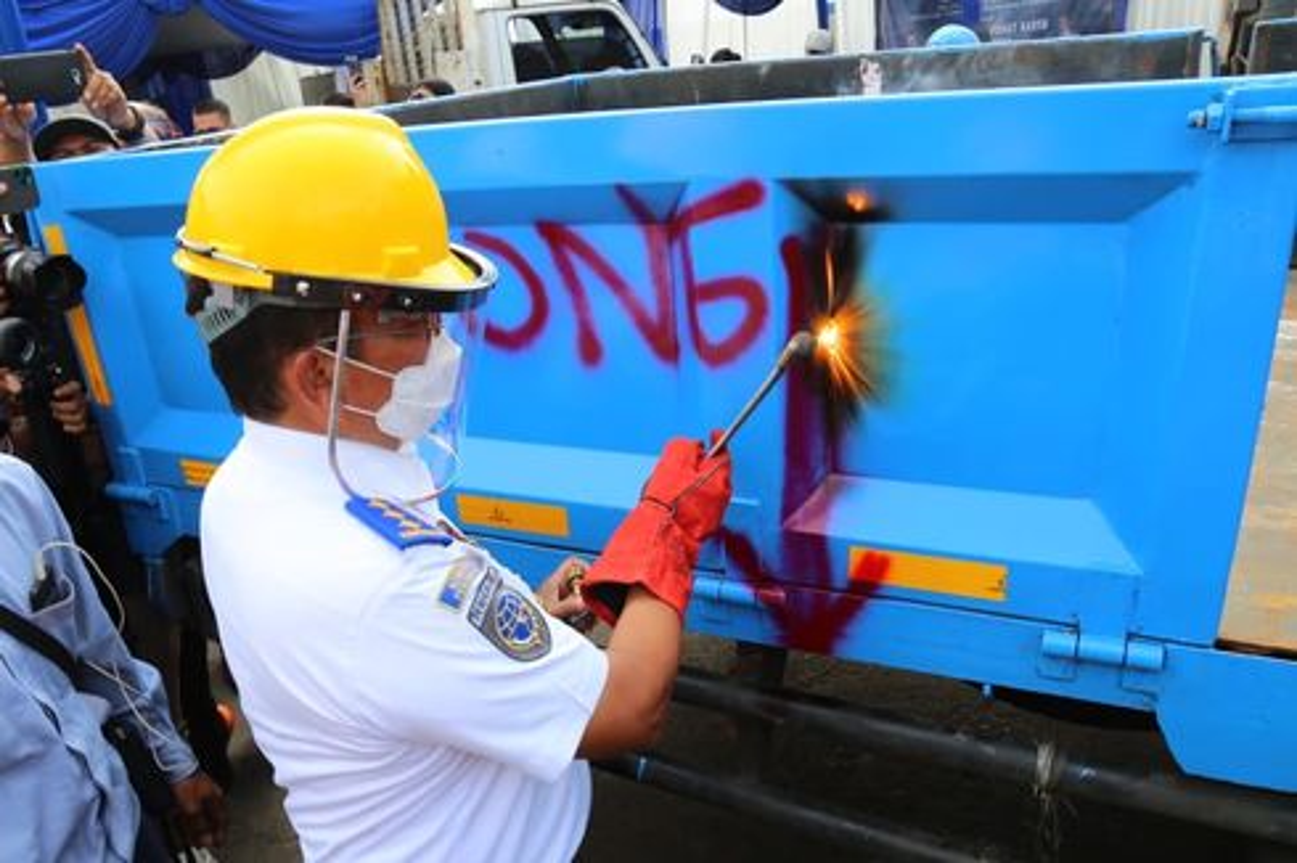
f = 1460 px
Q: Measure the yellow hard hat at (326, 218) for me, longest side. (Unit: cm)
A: It comes to about 26 cm.
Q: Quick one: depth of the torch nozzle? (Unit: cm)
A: Roughly 149 cm.
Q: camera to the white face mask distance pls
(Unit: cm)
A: Roughly 129 cm.
